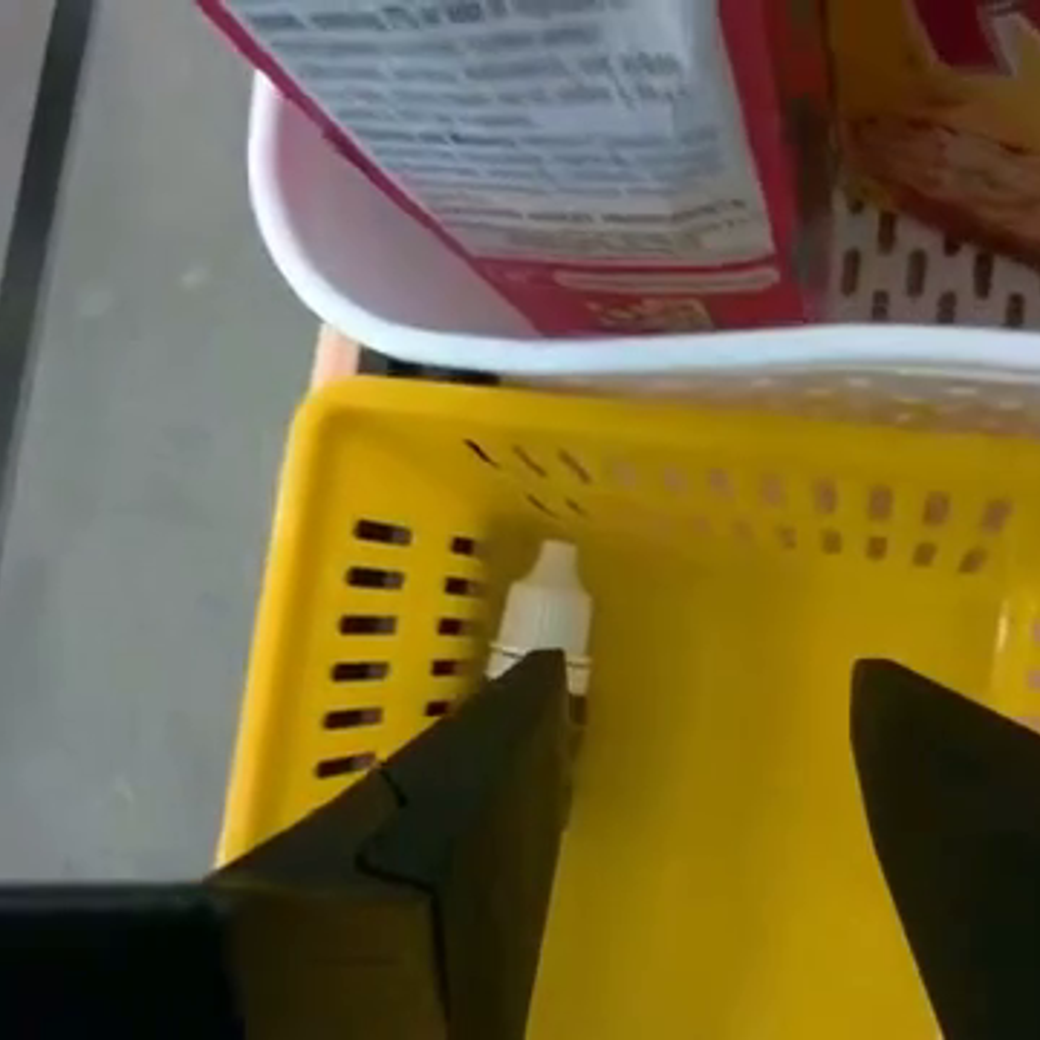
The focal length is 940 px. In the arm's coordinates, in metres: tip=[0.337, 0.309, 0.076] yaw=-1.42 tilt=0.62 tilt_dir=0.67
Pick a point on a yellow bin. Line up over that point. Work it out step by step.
Yellow bin: at (738, 665)
Spot straight below the gripper: (789, 692)
Gap right in the image ≈ -0.008 m
Gap up in the image ≈ 0.005 m
Image right, in the arm's axes = (cos(yaw), sin(yaw)) = (cos(-1.42), sin(-1.42)) = (0.150, -0.989)
Image up, in the arm's axes = (-sin(yaw), cos(yaw)) = (0.989, 0.150)
Move = gap right × image right + gap up × image up = -0.008 × (0.150, -0.989) + 0.005 × (0.989, 0.150) = (0.004, 0.009) m
Target = tip + move = (0.337, 0.309) + (0.004, 0.009) = (0.341, 0.318) m
Length of the move = √(0.004² + 0.009²) = 0.010 m
Already lined up (within 0.02 m)? 0.010 < 0.02, so yes
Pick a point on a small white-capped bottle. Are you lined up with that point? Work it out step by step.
Small white-capped bottle: at (541, 613)
Spot straight below the gripper: (789, 692)
Gap right in the image ≈ -0.038 m
Gap up in the image ≈ 0.014 m
Image right, in the arm's axes = (cos(yaw), sin(yaw)) = (cos(-1.42), sin(-1.42)) = (0.150, -0.989)
Image up, in the arm's axes = (-sin(yaw), cos(yaw)) = (0.989, 0.150)
Move = gap right × image right + gap up × image up = -0.038 × (0.150, -0.989) + 0.014 × (0.989, 0.150) = (0.008, 0.040) m
Target = tip + move = (0.337, 0.309) + (0.008, 0.040) = (0.345, 0.349) m
Length of the move = √(0.008² + 0.040²) = 0.041 m
Lined up (within 0.02 m)? 0.041 ≥ 0.02, so no
